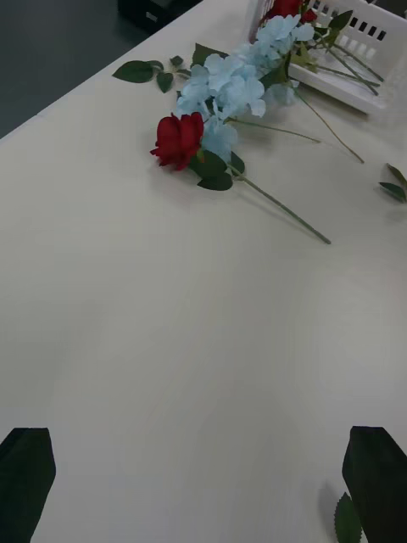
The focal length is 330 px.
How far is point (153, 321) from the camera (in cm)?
39.5
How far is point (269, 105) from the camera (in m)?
0.668
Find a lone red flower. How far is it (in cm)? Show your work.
Location: (180, 139)
Edge pixels: (170, 166), (185, 115)
Span in pixels = sqrt((185 - 170)^2 + (166 - 115)^2) = 53 px
Physical span ≈ 7.5 cm
Distance from the camera = focal length * physical span / span in pixels = 330 * 7.5 / 53 = 46.7 cm
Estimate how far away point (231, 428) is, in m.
0.355
